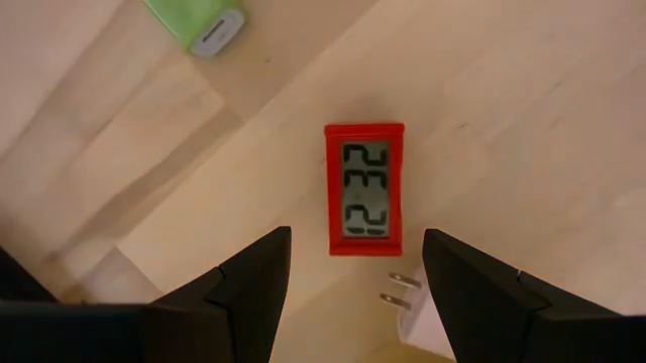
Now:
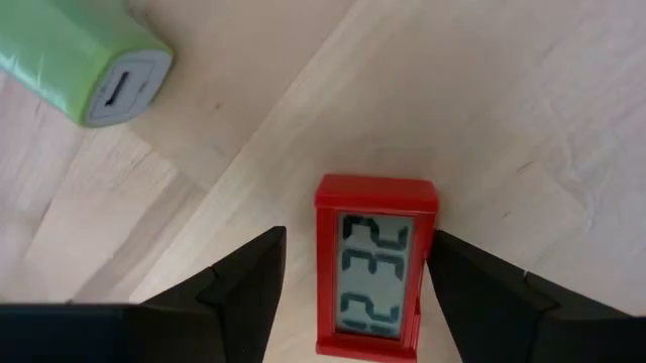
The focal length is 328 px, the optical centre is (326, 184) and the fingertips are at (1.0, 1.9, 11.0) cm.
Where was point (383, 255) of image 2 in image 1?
[372, 171]
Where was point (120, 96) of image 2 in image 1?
[211, 37]
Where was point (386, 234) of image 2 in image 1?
[372, 155]
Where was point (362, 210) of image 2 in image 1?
[357, 135]
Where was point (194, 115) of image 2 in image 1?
[248, 64]
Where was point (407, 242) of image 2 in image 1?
[386, 159]
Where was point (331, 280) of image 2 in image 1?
[338, 195]
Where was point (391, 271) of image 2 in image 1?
[378, 183]
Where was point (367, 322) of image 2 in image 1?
[365, 227]
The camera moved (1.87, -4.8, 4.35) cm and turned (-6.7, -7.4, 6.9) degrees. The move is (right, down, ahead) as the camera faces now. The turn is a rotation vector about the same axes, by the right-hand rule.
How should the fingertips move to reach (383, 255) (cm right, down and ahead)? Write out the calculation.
Match in image 1: (372, 171)
Lens distortion: small
Corrected for the turn = (372, 171) rotated by (6.7, 7.4, -6.9) degrees = (413, 123)
Shift in y = 123 − 255 = -132 px
Pixels from centre = 123 − 184 = -61 px
Depth = (focal length × move down − pixels from centre × move ahead) ÷ shift = (328 × (-4.8) − (-61) × 4.35) ÷ (-132) = (-1574.4 − (-265.35)) ÷ (-132) = -1309.05 ÷ (-132) = 9.9 cm
Right of the camera = (x − centre x) × depth ÷ focal length = (383 − 326) × 9.9 ÷ 328 = 1.7 cm
Down from the camera = (y − centre y) × depth ÷ focal length = (255 − 184) × 9.9 ÷ 328 = 2.1 cm
Offset = (right, down, depth) − fingertips = (1.7, 2.1, 9.9) − (1.0, 1.9, 11.0) = (0.7, 0.2, -1.1) cm
Between the fingers? yes
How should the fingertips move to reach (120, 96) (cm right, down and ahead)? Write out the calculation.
Match in image 1: (211, 37)
Lens distortion: small
Corrected for the turn = (211, 37) rotated by (6.7, 7.4, -6.9) degrees = (232, 8)
Shift in x = 232 − 120 = 112 px
Pixels from centre = 232 − 326 = -94 px
Depth = (focal length × move right − pixels from centre × move ahead) ÷ shift = (328 × 1.87 − (-94) × 4.35) ÷ 112 = (613.36 − (-408.9)) ÷ 112 = 1022.26 ÷ 112 = 9.1 cm
Right of the camera = (x − centre x) × depth ÷ focal length = (120 − 326) × 9.1 ÷ 328 = -5.7 cm
Down from the camera = (y − centre y) × depth ÷ focal length = (96 − 184) × 9.1 ÷ 328 = -2.4 cm
Offset = (right, down, depth) − fingertips = (-5.7, -2.4, 9.1) − (1.0, 1.9, 11.0) = (-6.7, -4.3, -1.9) cm
Between the fingers? no
